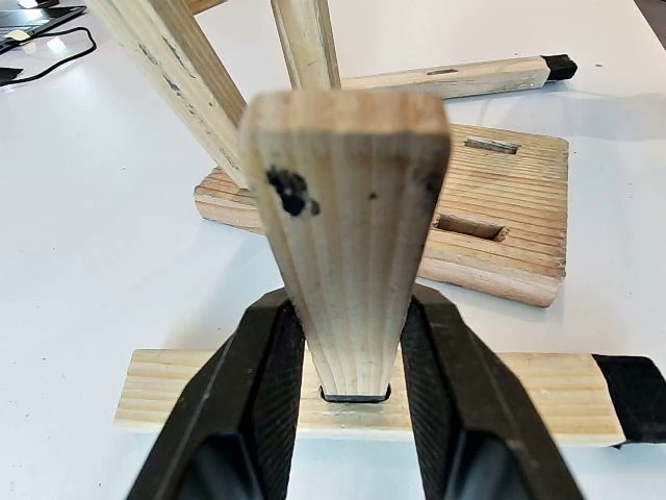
1. How distant is the short crossbar at x=349, y=208 from the point at x=148, y=345? In millimeters, please. No need to be exact. Format: JSON
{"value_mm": 178}
2. Can you measure the point at x=229, y=205 to the point at x=353, y=354? In millimeters, please. No need to be exact. Format: JSON
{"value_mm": 156}
3. As seen in the photo, which lies farther from the camera: the point at x=523, y=369 or the short crossbar at x=349, y=208? Format: JSON
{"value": "point at x=523, y=369"}
4. Camera-to-point at x=353, y=354 range? In millimeters, please. No need to be exact. Format: JSON
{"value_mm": 91}
5. If I'm looking through this camera, how far away is the point at x=148, y=345? In millimeters, please. No need to be exact. Format: JSON
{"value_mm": 181}
6. which is deeper the point at x=229, y=205 or the point at x=554, y=428
Format: JSON
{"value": "point at x=229, y=205"}
